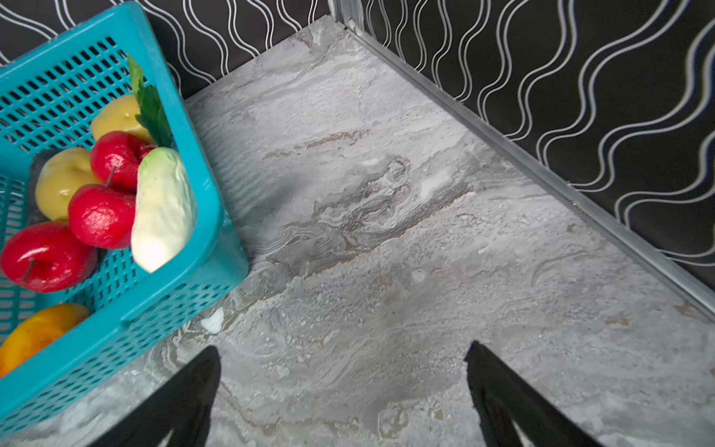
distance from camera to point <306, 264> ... 22.2 cm
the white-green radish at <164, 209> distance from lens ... 21.9 cm
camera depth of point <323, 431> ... 16.8 cm
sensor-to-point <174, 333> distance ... 21.6 cm
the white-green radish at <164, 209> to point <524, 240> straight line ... 30.0 cm
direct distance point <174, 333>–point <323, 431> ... 14.7 cm
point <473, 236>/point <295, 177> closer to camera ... Point <473, 236>
